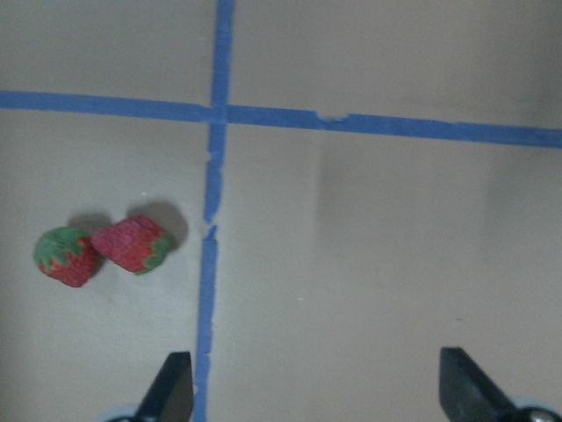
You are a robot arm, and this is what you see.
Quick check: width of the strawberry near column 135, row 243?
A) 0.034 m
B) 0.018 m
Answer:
A
